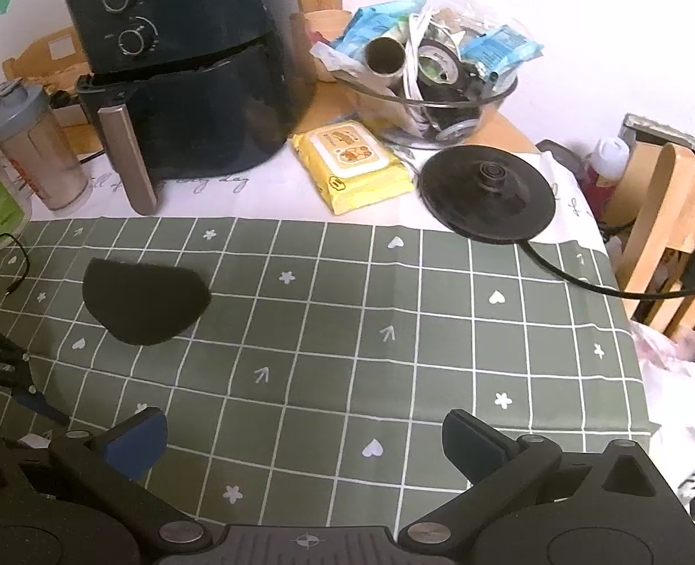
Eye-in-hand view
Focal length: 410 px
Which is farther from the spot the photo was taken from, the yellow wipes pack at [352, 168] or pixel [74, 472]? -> The yellow wipes pack at [352, 168]
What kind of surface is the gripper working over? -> It is working over a cloth-covered table.
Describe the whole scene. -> A gripper reaches over a table with a dark green cloth, and a flat dark piece lies on the left side of the cloth. Along the back are a shaker-style bottle, a black air fryer, a yellow pack of wipes, a clear bowl full of odds and ends, and a round black base with a cord. A pale wall is behind them, and part of some wooden furniture shows on the right.
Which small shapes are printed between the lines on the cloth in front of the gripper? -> Hearts, stars and arrows
